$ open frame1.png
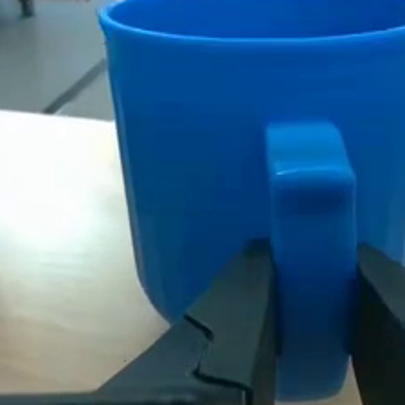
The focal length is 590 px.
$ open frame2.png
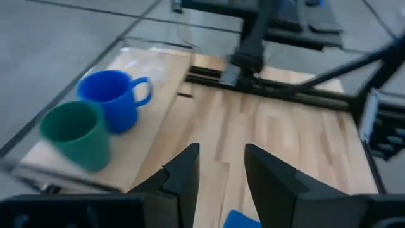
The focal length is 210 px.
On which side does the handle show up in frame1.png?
Right.
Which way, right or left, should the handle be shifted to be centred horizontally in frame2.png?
Right.
